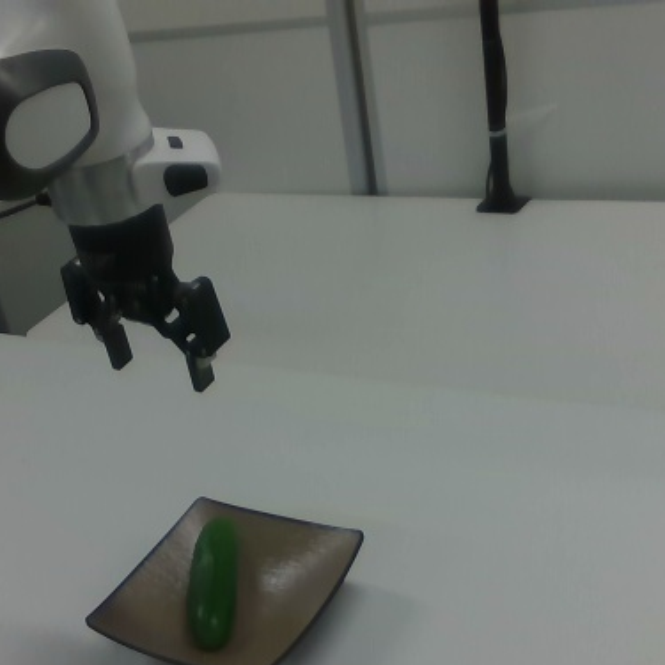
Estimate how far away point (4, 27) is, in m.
0.681
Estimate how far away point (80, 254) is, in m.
0.828
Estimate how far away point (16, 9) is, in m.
0.686
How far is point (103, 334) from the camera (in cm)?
92.9
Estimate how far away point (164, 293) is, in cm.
84.4
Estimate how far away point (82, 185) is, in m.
0.771
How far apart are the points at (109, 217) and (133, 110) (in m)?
0.078
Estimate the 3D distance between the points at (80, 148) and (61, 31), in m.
0.075
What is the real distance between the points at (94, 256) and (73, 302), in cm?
10.5
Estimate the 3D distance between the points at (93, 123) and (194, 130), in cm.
12.5
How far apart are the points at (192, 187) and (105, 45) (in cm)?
12.0
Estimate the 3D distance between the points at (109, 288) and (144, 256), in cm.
6.8
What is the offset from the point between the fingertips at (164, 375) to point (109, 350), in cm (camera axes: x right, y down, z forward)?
-4.8, -2.2, 0.3
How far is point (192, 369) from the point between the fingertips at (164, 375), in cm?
5.4
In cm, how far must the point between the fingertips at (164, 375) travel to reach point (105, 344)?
5.7
